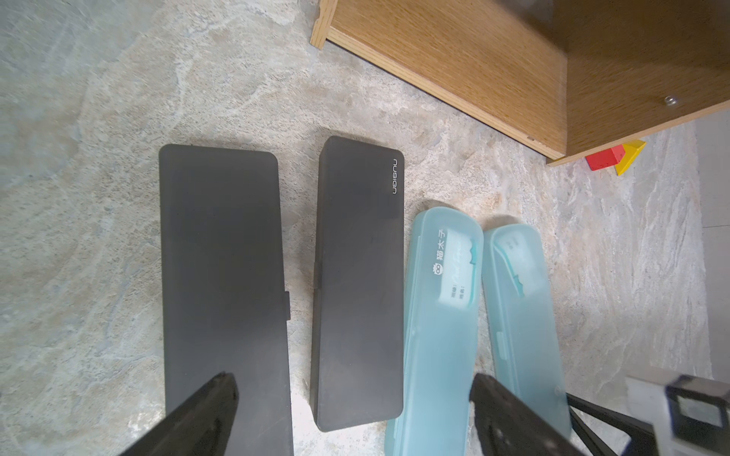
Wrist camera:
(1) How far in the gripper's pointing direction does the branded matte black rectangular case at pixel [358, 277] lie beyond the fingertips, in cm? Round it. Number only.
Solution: 9
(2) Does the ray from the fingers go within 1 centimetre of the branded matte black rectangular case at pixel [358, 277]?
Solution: no
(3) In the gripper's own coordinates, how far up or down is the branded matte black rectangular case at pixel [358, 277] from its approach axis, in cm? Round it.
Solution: down: 2
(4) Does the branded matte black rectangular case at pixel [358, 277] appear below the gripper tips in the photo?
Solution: no
